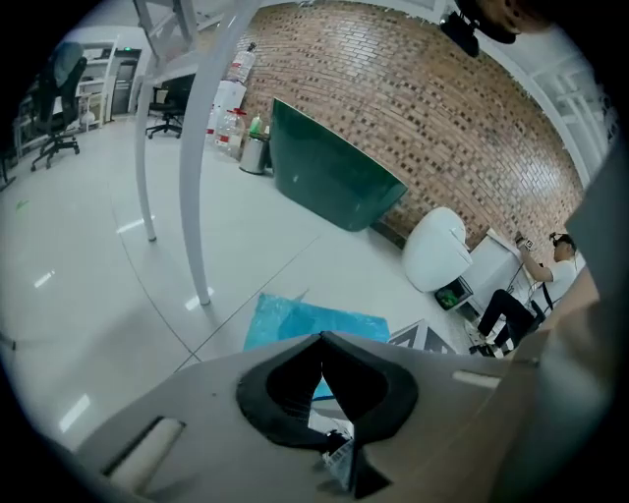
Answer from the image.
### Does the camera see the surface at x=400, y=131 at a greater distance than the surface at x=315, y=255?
yes

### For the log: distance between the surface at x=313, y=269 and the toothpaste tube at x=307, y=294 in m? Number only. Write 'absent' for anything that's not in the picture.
absent

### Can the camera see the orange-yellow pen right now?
no

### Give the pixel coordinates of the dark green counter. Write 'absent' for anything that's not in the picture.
x=330, y=178

